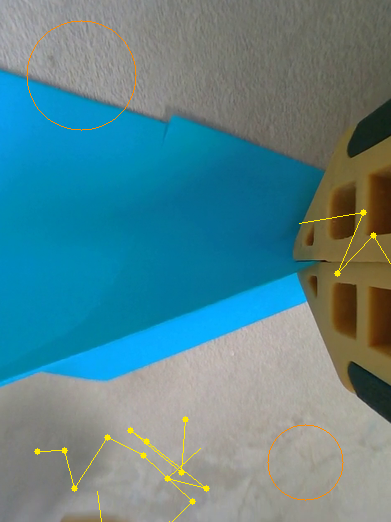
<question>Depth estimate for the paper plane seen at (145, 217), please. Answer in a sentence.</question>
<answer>The camera is 8.9 cm from the paper plane seen at (145, 217).</answer>
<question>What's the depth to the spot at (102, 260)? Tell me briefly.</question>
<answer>9.2 cm, roughly.</answer>
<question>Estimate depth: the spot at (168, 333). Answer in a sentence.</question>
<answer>It's roughly 11.4 cm from the lens.</answer>
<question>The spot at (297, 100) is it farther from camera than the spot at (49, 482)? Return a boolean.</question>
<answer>False</answer>
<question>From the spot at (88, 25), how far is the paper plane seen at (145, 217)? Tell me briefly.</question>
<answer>Approximately 4.4 cm.</answer>
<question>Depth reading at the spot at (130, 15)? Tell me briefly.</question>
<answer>Maybe 6.8 cm.</answer>
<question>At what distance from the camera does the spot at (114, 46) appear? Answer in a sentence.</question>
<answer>I'd say 7.1 cm.</answer>
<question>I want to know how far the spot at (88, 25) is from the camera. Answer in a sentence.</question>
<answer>It's about 6.8 cm away.</answer>
